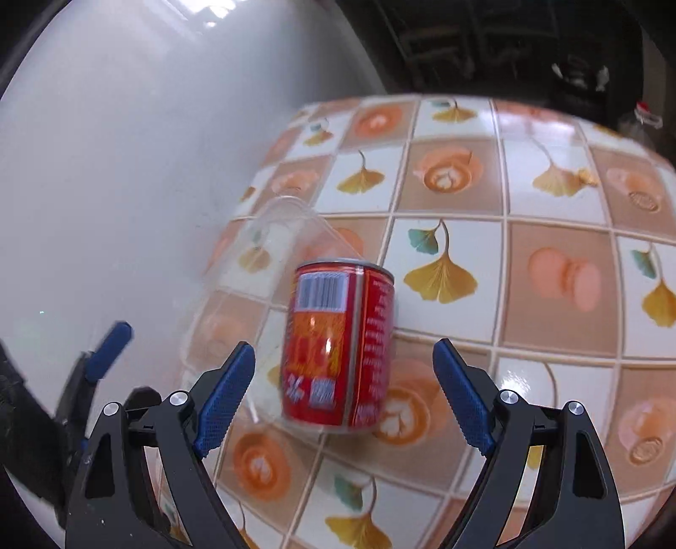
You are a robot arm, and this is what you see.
Input: Which one's nearer, the spot at pixel (x=501, y=409) or the spot at pixel (x=377, y=235)? Answer in a sentence.
Output: Checking the spot at pixel (x=501, y=409) against the spot at pixel (x=377, y=235), the one with less depth is the spot at pixel (x=501, y=409).
Input: Say how much deeper the spot at pixel (x=269, y=481) sits than the spot at pixel (x=340, y=423). Use mm. Answer in a sentence.
Output: Subtracting the depth of the spot at pixel (x=340, y=423) from that of the spot at pixel (x=269, y=481) gives 52 mm.
Input: How far is it from the spot at pixel (x=210, y=153) over to the spot at pixel (x=269, y=481)? Use mm. Answer in a sentence.
Output: The actual distance between the spot at pixel (x=210, y=153) and the spot at pixel (x=269, y=481) is close to 438 mm.
Input: What is the Euclidean distance between the spot at pixel (x=377, y=235) and the spot at pixel (x=501, y=409)? Use mm. Answer in a sentence.
Output: The straight-line distance between the spot at pixel (x=377, y=235) and the spot at pixel (x=501, y=409) is 177 mm.
